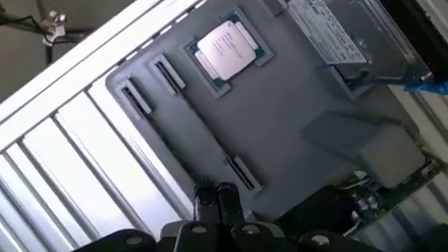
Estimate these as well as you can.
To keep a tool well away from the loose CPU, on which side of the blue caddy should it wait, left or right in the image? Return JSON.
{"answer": "right"}
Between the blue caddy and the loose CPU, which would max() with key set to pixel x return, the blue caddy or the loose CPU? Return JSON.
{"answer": "the blue caddy"}
